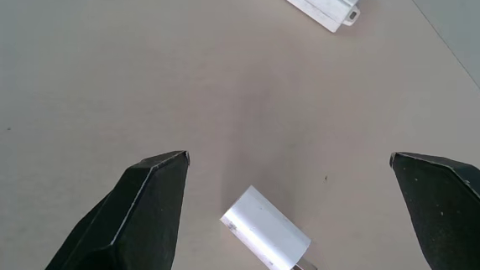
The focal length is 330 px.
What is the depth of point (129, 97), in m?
0.216
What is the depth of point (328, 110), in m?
0.261
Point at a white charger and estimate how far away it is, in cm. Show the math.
Location: (273, 238)
Opposite edges: (258, 256), (290, 222)
Size in the image = sqrt((290 - 258)**2 + (256 - 222)**2) = 47 px
Actual size ~ 2.7 cm
Depth = focal length * actual size / size in the image = 330 * 2.7 / 47 = 19.0 cm
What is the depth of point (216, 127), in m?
0.228
